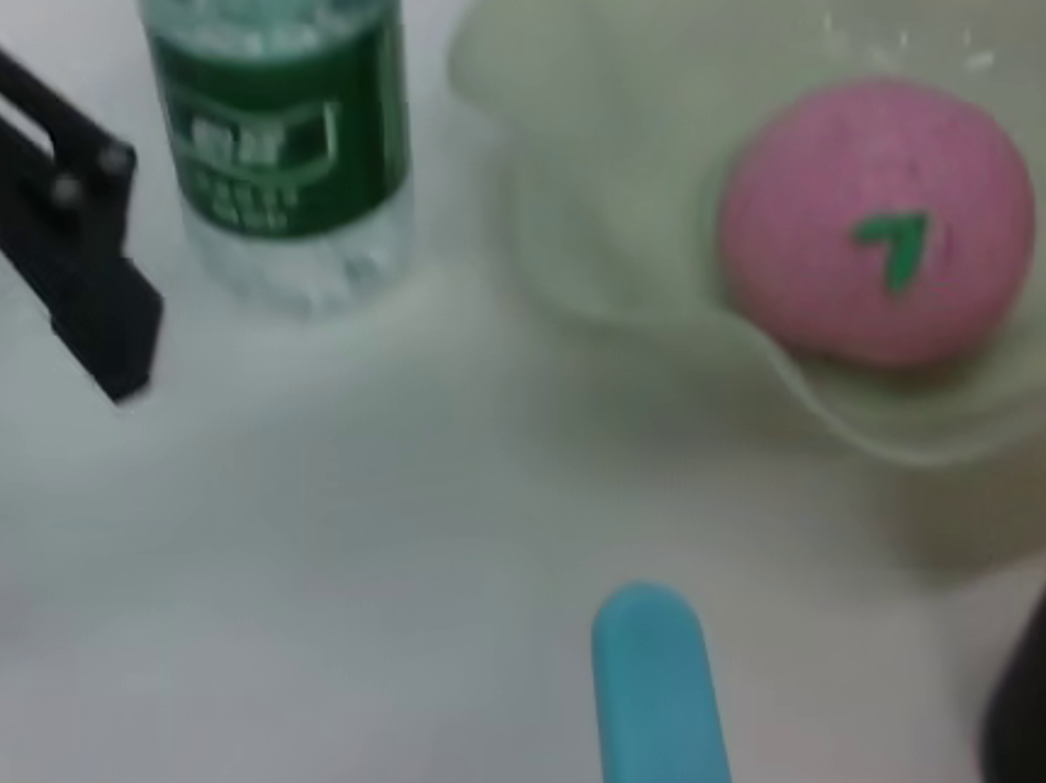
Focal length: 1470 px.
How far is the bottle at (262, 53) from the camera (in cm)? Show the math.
Actual size ≈ 5.6 cm
Opposite edges: (151, 59), (401, 46)
Size in the image = √((401 - 151)² + (59 - 46)²) = 250 px
Depth = focal length × actual size / size in the image = 1470 × 5.6 / 250 = 32.9 cm
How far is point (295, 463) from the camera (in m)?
0.347
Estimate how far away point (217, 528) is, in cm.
33.7
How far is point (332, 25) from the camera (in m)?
0.311
